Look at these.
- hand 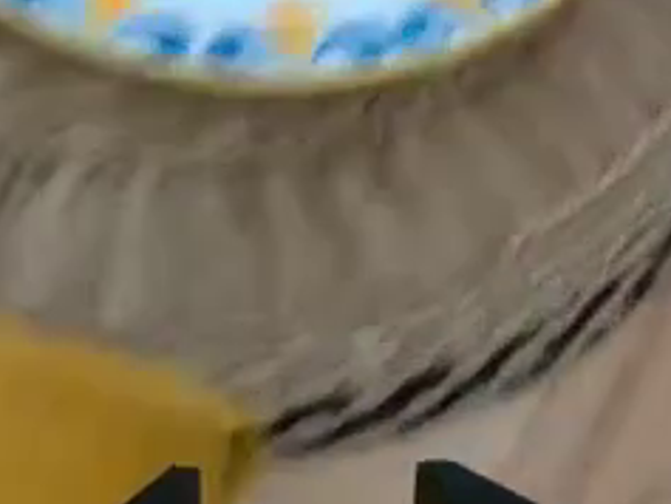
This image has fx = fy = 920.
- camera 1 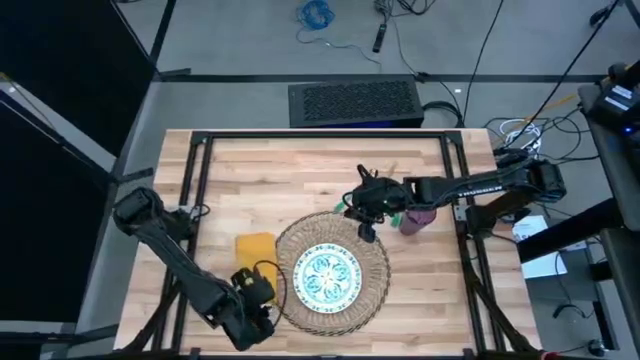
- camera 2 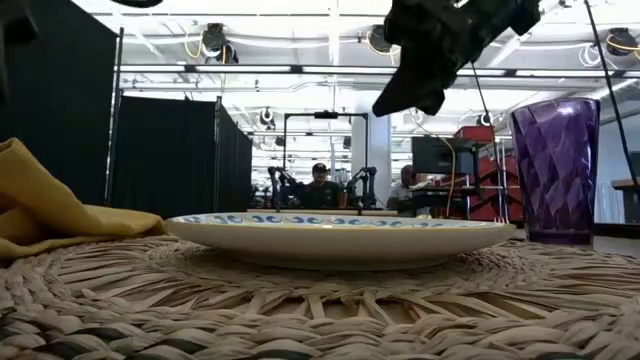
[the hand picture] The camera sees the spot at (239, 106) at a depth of 19.2 centimetres.
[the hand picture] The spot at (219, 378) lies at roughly 18.5 centimetres from the camera.
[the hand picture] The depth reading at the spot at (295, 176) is 19.2 centimetres.
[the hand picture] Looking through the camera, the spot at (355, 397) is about 19.1 centimetres away.
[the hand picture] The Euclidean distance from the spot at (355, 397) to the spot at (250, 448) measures 2.4 centimetres.
